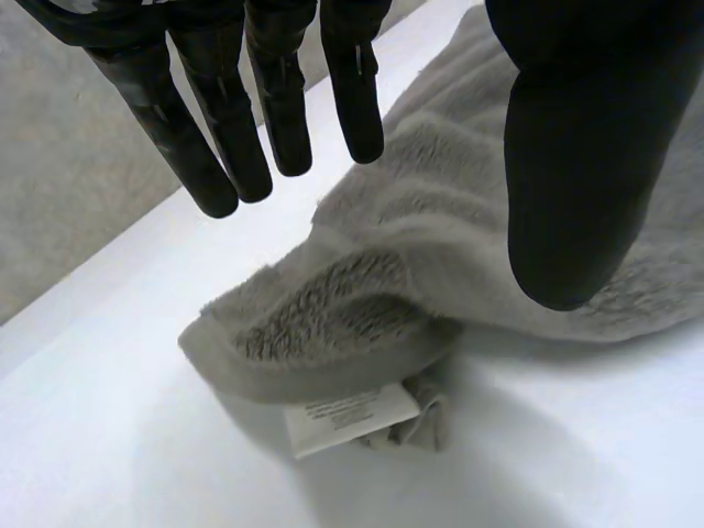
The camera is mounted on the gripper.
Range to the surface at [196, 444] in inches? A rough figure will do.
9 in
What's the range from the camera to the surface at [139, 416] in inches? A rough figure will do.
11 in
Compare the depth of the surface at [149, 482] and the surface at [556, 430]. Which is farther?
the surface at [149, 482]
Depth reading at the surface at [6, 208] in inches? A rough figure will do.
20 in
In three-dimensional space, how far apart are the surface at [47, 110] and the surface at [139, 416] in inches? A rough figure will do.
16 in
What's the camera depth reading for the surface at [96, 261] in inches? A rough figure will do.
21 in
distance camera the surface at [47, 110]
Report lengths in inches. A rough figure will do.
19 in
